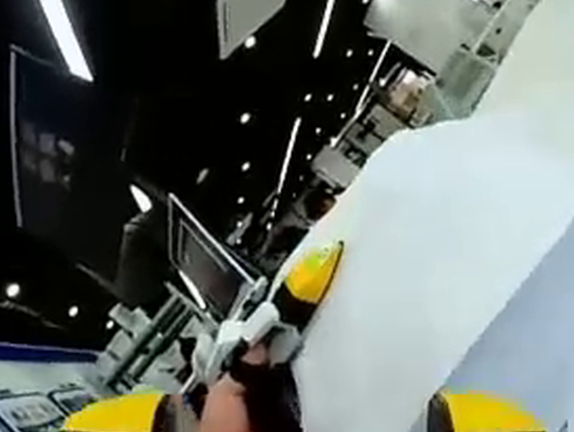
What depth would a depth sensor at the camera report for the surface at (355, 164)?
~5.19 metres

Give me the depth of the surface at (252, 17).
~3.58 metres

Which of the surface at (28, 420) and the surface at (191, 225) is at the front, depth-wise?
The surface at (191, 225)

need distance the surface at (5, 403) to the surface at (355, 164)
~4.37 metres

